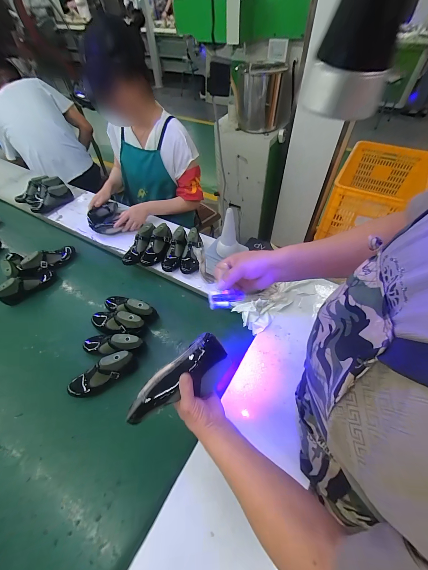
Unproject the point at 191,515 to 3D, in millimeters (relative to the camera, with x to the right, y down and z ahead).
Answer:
(-47, 473, 460)

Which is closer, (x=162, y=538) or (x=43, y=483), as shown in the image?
(x=162, y=538)

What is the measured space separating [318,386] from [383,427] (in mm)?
144

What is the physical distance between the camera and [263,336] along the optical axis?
2.305 ft

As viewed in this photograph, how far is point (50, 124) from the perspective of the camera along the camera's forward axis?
1.466 metres

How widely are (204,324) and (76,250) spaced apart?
27.99 inches

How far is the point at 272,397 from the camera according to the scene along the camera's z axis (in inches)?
23.24

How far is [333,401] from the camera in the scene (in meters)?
0.228

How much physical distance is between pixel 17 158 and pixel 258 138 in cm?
162.6

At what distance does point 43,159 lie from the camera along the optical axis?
1497 millimetres

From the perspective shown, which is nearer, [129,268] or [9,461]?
[9,461]

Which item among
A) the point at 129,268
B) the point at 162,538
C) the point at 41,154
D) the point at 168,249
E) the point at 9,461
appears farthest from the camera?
the point at 41,154

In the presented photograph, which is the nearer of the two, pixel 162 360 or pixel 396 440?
pixel 396 440

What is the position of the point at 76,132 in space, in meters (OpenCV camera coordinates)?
(-0.942, -1.042, 1.676)

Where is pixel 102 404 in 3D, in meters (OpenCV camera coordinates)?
(-0.317, 0.342, 0.656)

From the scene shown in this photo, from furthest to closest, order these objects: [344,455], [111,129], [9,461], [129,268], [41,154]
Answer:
1. [41,154]
2. [111,129]
3. [129,268]
4. [9,461]
5. [344,455]

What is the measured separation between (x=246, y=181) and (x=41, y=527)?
1759 millimetres

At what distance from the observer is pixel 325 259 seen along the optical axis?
1.377ft

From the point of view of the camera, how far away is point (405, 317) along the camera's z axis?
0.640ft

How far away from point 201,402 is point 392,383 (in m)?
0.336

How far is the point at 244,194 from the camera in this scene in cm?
169.0

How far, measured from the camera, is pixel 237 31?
1.207m

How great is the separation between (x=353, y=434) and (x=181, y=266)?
723 mm
